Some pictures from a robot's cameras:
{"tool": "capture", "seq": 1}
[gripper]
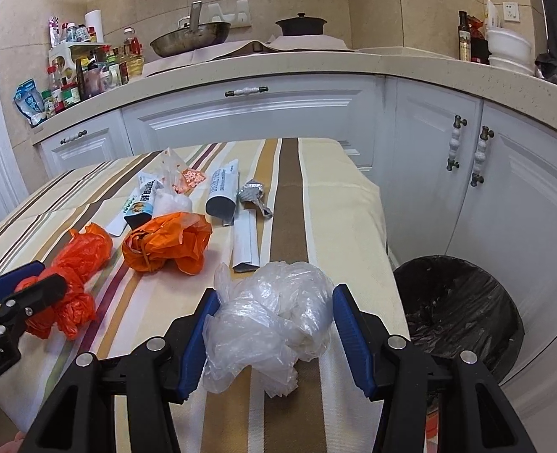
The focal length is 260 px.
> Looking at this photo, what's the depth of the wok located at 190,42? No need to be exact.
Roughly 68 centimetres
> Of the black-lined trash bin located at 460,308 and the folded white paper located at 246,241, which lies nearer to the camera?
The folded white paper
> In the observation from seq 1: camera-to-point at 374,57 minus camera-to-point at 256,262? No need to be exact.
Roughly 40 centimetres
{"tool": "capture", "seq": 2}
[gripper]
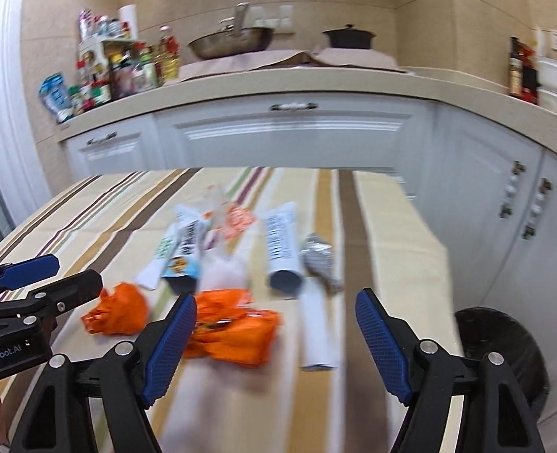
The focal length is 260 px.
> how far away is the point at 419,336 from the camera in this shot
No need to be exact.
Roughly 16 centimetres
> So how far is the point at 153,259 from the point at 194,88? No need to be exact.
Roughly 52 centimetres
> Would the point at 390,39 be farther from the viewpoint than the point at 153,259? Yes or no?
Yes
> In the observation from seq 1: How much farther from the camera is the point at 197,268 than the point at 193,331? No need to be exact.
Roughly 11 centimetres
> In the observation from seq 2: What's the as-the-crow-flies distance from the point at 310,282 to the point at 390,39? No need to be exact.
Roughly 127 centimetres
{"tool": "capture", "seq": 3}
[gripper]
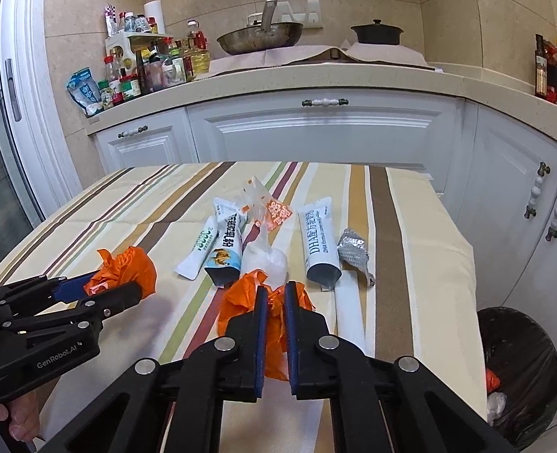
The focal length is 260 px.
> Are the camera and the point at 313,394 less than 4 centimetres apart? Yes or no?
No
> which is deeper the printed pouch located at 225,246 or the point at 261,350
The printed pouch located at 225,246
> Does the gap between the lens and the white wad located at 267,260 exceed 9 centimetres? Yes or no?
Yes
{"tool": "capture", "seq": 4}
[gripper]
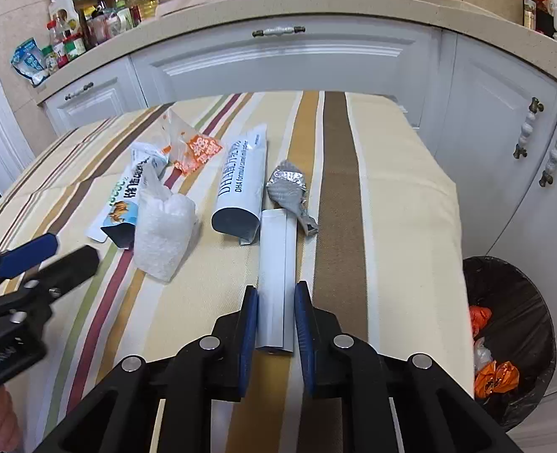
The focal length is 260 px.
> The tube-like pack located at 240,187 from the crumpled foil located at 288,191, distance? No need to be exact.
Roughly 3 centimetres
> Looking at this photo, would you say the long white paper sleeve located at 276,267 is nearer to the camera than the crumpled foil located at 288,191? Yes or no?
Yes
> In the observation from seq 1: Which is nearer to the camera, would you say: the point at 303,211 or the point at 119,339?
The point at 119,339
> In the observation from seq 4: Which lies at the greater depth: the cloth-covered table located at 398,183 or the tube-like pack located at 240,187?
The cloth-covered table
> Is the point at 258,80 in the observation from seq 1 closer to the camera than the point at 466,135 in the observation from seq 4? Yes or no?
No
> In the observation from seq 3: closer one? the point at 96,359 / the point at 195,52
The point at 96,359
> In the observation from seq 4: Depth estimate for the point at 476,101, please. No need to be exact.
Roughly 39 centimetres
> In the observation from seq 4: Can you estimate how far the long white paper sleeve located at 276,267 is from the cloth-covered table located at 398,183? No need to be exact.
Roughly 12 centimetres
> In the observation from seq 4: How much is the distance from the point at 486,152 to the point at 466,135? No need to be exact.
Roughly 9 centimetres
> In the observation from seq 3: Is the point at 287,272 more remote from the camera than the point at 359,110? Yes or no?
No
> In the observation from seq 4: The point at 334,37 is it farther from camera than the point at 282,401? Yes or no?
Yes
